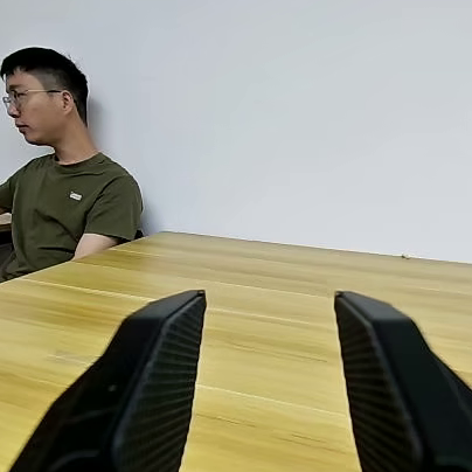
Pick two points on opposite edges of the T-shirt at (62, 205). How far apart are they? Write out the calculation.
True size ~ 32.9 cm
Opposite edges: (12, 222), (134, 182)
Apparent size = sqrt((134 - 12)**2 + (222 - 182)**2) = 128 px
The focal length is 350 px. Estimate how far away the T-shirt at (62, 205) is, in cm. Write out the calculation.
Depth = focal length * true size / apparent size = 350 * 32.9 / 128 = 90.0 cm
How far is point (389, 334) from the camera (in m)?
0.069
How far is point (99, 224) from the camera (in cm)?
87.6
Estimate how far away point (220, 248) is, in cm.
87.2
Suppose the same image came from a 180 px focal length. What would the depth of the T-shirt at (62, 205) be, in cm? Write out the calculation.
Depth = focal length * true size / apparent size = 180 * 32.9 / 128 = 46.3 cm
